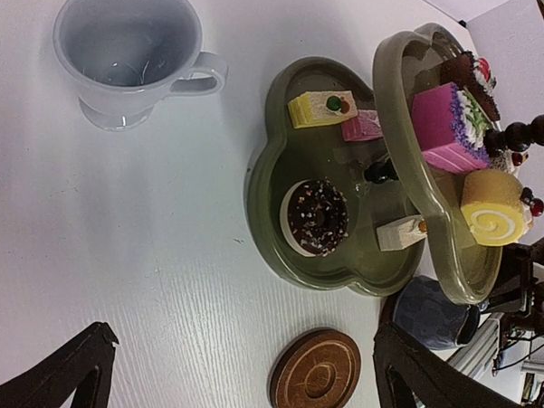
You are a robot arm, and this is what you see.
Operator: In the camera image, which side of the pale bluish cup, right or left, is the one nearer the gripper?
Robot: right
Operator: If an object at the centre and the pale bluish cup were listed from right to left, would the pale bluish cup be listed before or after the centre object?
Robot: after
